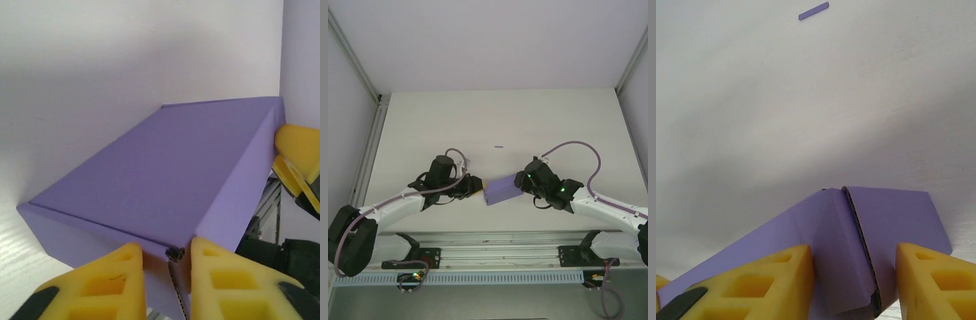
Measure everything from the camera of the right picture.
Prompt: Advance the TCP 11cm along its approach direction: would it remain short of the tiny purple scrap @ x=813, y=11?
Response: Yes.

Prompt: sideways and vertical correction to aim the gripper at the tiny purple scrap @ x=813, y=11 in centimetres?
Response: Left 3.6cm / up 9.2cm.

